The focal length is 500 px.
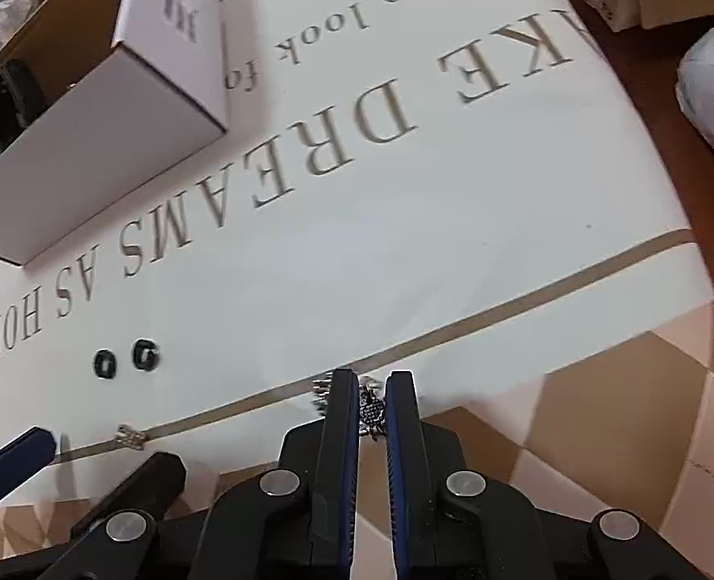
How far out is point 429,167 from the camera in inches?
6.62

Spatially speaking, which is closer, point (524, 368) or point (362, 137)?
point (524, 368)

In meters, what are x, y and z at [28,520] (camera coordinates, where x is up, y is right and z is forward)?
(-0.135, -0.187, 0.217)

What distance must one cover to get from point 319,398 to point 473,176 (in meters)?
0.091

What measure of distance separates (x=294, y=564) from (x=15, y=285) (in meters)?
0.294

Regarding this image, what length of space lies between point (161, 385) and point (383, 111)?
14.2 cm

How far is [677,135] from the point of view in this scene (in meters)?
0.531

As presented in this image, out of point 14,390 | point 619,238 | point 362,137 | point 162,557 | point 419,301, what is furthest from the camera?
point 14,390

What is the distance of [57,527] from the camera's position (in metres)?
0.205

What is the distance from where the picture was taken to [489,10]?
0.174 m

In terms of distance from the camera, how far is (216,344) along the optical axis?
0.614 ft

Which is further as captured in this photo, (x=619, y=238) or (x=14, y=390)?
(x=14, y=390)

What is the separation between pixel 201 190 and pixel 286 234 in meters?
0.054

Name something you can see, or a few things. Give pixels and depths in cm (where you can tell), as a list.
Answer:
- small gold earring [131,438]: 19.5 cm
- silver chain [373,414]
- dark band [12,98]
- white cardboard box [85,130]: 18.2 cm

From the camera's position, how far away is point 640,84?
56.6 cm

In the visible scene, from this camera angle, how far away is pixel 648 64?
0.563 m

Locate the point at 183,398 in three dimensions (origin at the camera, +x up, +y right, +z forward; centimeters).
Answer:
(-4.4, -6.9, 18.8)

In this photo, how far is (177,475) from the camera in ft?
0.569
